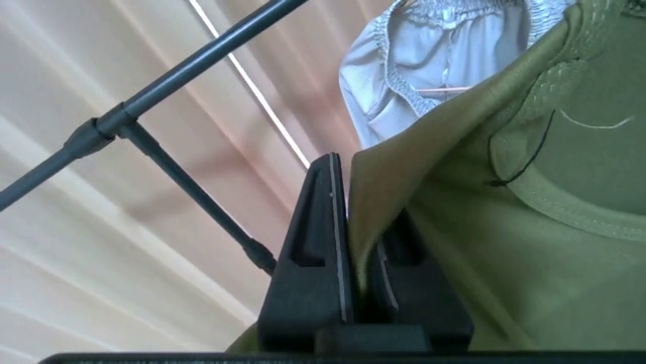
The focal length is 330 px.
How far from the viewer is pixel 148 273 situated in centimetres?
92.0

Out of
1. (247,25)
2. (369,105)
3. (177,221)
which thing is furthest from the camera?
(177,221)

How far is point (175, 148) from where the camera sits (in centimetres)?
74.1

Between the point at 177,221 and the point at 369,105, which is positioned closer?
the point at 369,105

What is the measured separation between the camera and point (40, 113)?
0.653m

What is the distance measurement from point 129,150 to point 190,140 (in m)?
0.130

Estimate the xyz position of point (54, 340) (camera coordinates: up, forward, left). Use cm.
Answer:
(-45.5, 95.1, 76.2)

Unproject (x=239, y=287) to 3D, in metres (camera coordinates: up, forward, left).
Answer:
(-0.332, 1.050, 0.245)

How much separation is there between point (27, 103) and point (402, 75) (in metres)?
0.714

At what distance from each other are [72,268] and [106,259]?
85mm

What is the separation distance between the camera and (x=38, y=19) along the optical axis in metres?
0.569

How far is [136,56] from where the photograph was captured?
2.132ft

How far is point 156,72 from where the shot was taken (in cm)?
67.5

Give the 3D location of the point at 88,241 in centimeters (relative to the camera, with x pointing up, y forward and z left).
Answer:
(-14.3, 81.6, 56.9)

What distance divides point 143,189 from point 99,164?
10.6 cm

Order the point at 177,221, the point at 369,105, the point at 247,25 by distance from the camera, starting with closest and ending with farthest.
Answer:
the point at 247,25 < the point at 369,105 < the point at 177,221

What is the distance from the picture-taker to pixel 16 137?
2.204ft

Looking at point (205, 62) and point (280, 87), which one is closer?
point (205, 62)

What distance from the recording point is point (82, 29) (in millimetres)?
597

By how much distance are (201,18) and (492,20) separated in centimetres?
49.3

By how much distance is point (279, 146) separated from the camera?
803 millimetres

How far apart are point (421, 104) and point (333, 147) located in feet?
1.103
